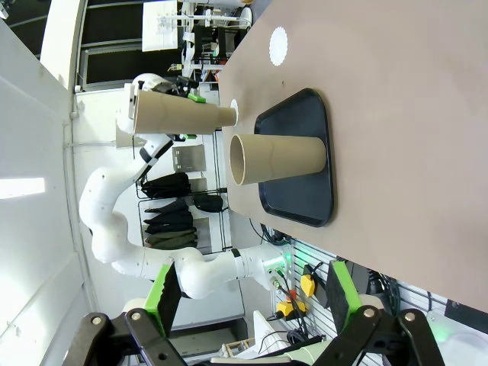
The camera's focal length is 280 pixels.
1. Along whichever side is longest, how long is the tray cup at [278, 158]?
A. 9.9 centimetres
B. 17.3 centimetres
B.
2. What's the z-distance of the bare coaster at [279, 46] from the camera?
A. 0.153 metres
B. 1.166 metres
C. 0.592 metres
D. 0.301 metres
C.
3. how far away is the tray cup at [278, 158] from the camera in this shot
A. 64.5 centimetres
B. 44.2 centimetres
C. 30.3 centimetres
B.
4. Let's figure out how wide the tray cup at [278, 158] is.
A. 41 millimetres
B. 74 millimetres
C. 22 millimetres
B.
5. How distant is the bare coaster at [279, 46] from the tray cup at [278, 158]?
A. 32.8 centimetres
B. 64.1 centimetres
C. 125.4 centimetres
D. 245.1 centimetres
A.
